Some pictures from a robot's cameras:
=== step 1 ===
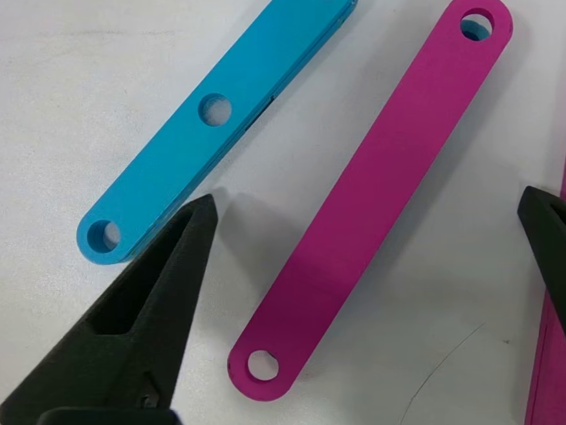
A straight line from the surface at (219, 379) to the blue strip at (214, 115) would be 8.2 cm long.
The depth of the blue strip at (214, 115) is 13.6 cm.
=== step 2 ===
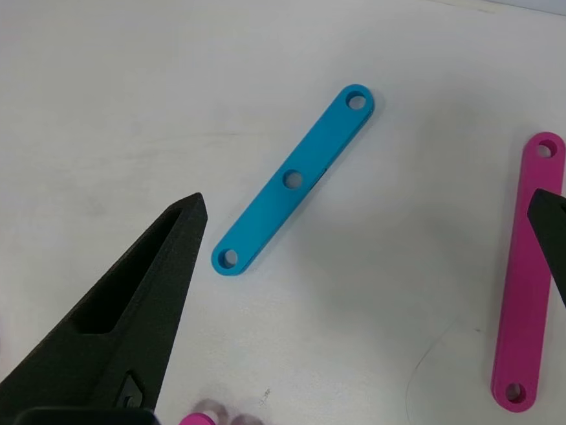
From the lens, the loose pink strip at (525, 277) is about 17.9 cm away.
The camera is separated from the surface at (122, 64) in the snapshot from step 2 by 25.5 cm.
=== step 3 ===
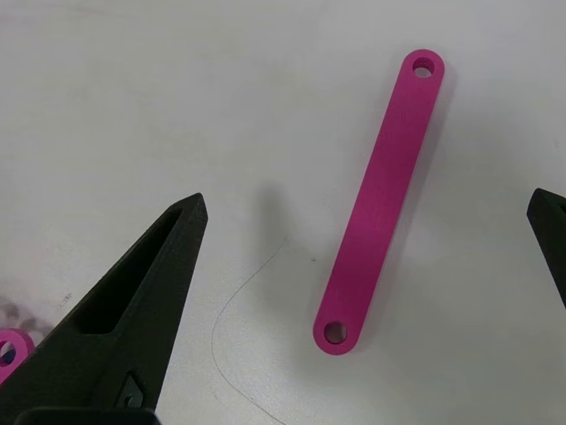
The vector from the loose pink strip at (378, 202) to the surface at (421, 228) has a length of 2.1 cm.
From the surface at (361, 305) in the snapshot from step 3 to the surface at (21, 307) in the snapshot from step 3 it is 14.3 cm.
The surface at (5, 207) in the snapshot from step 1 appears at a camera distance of 14.8 cm.
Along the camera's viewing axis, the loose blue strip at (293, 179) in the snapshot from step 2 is 21.7 cm out.
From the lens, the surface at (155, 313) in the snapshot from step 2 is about 9.4 cm away.
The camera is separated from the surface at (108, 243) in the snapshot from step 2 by 23.7 cm.
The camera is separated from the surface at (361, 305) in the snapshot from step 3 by 15.8 cm.
